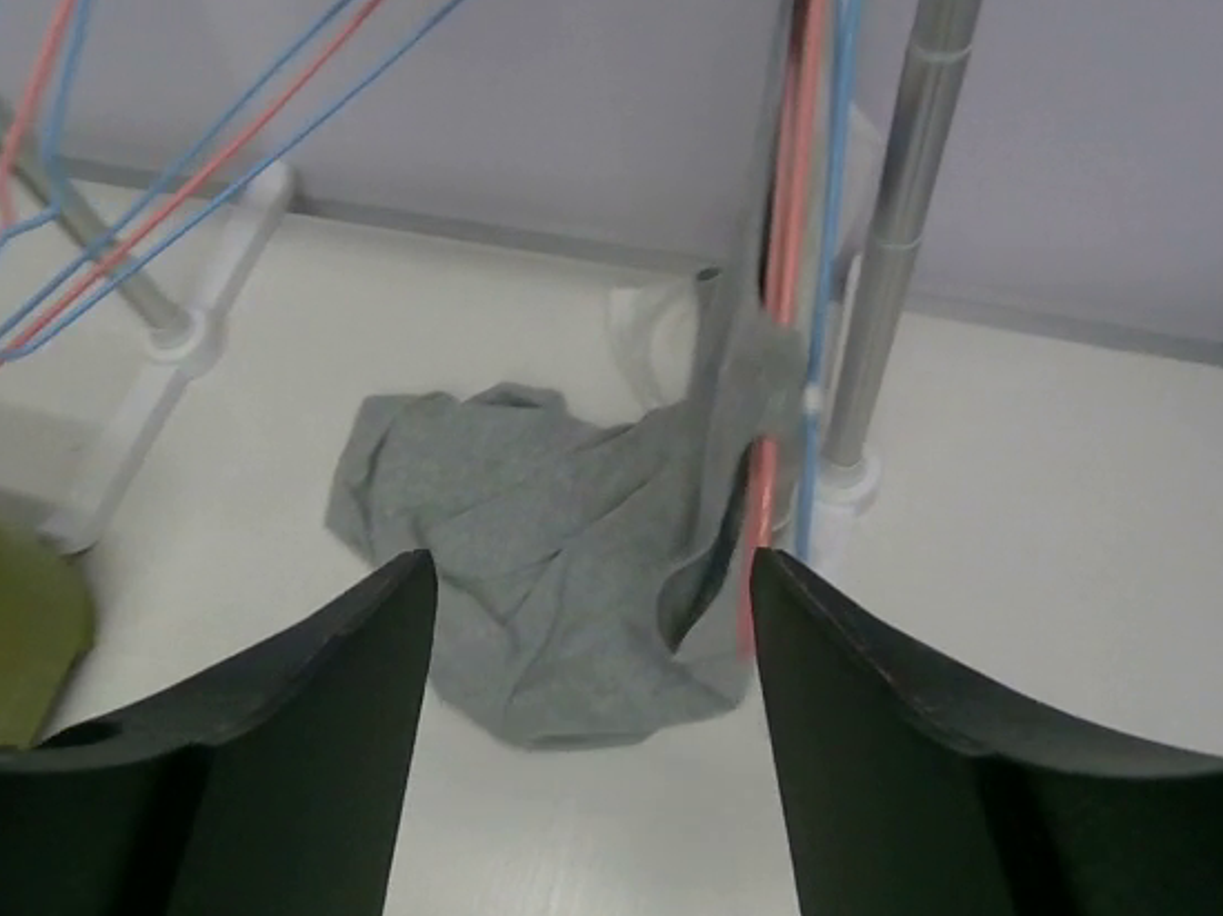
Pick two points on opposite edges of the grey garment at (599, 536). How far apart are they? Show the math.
Real size: about 25.1 cm
Edges: (549, 393), (666, 726)
Size in the image = sqrt((666 - 549)^2 + (726 - 393)^2) = 353 px
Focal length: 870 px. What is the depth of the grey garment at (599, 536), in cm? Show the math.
Depth = focal length * real size / size in the image = 870 * 25.1 / 353 = 61.9 cm
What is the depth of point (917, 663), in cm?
9.5
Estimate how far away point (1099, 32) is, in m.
0.465
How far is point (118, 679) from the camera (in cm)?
57.9
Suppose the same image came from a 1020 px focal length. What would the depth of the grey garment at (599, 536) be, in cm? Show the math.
Depth = focal length * real size / size in the image = 1020 * 25.1 / 353 = 72.5 cm
